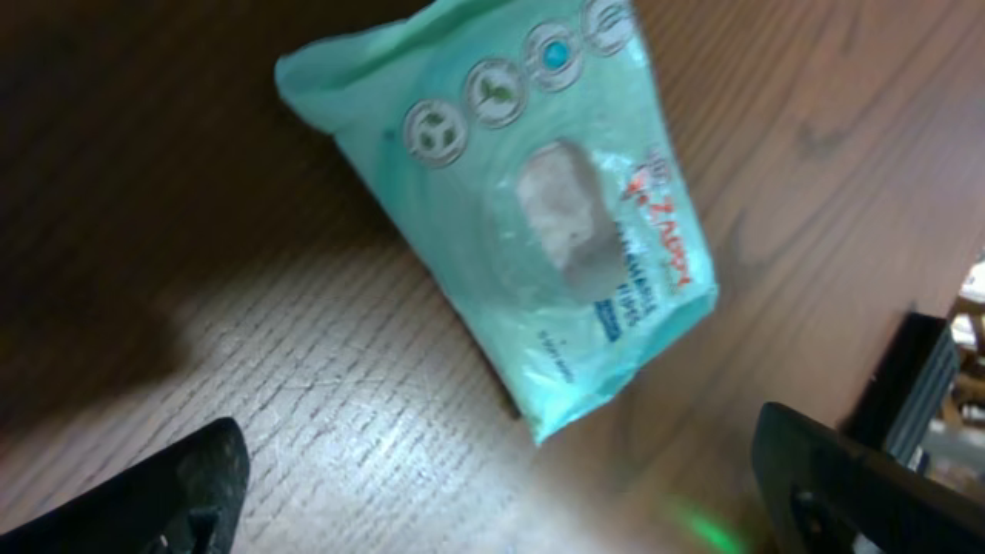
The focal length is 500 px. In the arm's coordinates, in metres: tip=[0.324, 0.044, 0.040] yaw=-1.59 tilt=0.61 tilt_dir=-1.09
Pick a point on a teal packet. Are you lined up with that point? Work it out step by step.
Teal packet: at (524, 216)
Going straight down, the gripper lands at: (387, 373)
Error right in the picture ≈ 0.026 m
Error up in the picture ≈ 0.045 m
Picture right, in the arm's axes = (cos(yaw), sin(yaw)) = (cos(-1.59), sin(-1.59)) = (-0.019, -1.000)
Picture up, in the arm's axes = (-sin(yaw), cos(yaw)) = (1.000, -0.019)
Move = error right × picture right + error up × picture up = 0.026 × (-0.019, -1.000) + 0.045 × (1.000, -0.019) = (0.045, -0.027) m
Goal = tip + move = (0.324, 0.044) + (0.045, -0.027) = (0.369, 0.017) m
Length of the move = √(0.045² + (-0.027)²) = 0.052 m
Lined up (within 0.02 m)? 0.052 ≥ 0.02, so no
